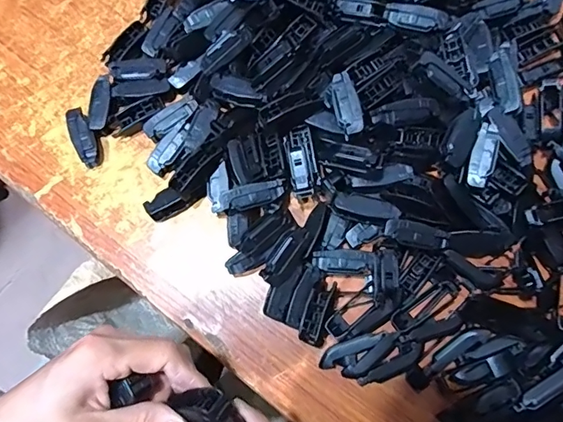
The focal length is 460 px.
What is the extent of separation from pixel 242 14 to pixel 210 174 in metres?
0.131

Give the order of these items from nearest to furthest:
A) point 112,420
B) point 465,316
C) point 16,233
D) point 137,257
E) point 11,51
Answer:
point 112,420, point 465,316, point 137,257, point 11,51, point 16,233

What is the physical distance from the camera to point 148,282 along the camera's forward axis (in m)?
0.368

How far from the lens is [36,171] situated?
15.18 inches

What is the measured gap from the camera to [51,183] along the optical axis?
38.4cm

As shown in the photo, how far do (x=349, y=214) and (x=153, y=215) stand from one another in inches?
6.09

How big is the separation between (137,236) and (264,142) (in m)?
0.129

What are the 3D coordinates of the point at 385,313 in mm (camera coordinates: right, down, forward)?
(78, 77, 341)

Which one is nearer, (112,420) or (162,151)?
(112,420)

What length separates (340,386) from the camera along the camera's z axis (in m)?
0.344

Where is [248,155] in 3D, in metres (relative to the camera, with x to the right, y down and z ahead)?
(-0.026, -0.044, 0.362)

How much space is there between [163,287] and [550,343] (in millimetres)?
293

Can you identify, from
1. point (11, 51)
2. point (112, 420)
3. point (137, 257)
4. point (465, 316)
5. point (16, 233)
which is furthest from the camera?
point (16, 233)

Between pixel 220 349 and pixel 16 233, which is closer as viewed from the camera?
pixel 220 349

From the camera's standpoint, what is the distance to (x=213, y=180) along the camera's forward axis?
0.368 m

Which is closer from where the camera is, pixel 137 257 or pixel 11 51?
pixel 137 257

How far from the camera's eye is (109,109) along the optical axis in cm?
38.4

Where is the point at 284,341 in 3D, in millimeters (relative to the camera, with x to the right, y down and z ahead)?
(2, 102, 356)

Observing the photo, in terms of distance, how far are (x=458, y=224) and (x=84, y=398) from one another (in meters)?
0.275

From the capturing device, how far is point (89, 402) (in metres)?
0.237

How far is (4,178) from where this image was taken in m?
0.385

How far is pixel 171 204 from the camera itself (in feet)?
1.183

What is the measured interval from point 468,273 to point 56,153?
35.0 cm
